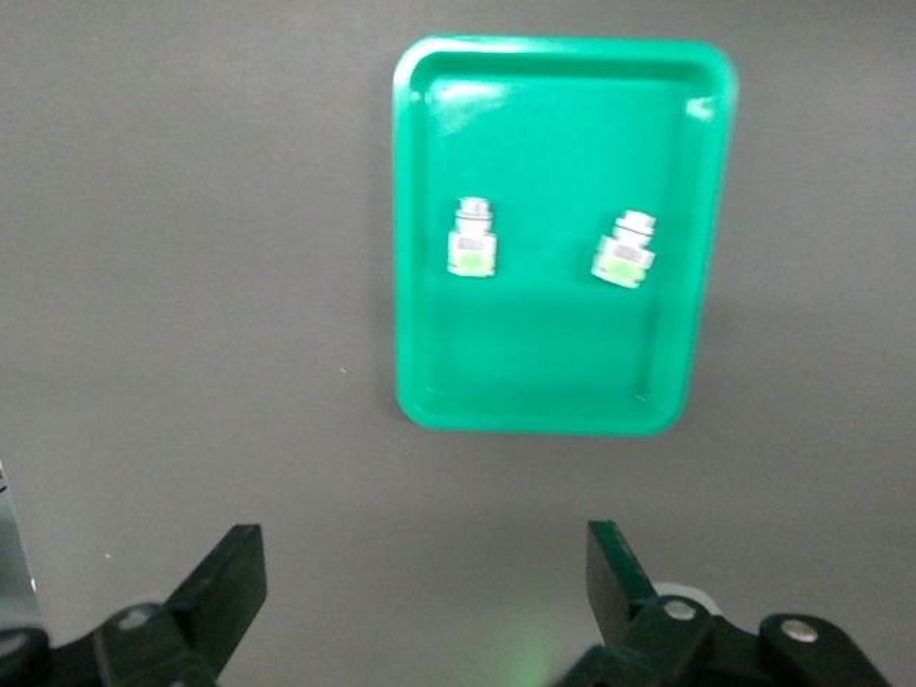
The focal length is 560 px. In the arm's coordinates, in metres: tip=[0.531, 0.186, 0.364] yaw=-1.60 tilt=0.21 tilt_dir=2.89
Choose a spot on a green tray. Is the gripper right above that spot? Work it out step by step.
Green tray: at (543, 359)
Going straight down, the gripper lands at: (469, 303)
Gap right in the picture: about 0.070 m
Gap up in the picture: about -0.056 m
Picture right, in the arm's axes = (cos(yaw), sin(yaw)) = (cos(-1.60), sin(-1.60)) = (-0.029, -1.000)
Picture up, in the arm's axes = (-sin(yaw), cos(yaw)) = (1.000, -0.029)
Move = gap right * picture right + gap up * picture up = 0.070 * (-0.029, -1.000) + (-0.056) * (1.000, -0.029) = (-0.058, -0.068) m
Goal = tip + move = (0.531, 0.186) + (-0.058, -0.068) = (0.473, 0.118) m
Distance to move = sqrt((-0.058)^2 + (-0.068)^2) = 0.089 m
Lined up (within 0.02 m)? 0.089 >= 0.02, so no
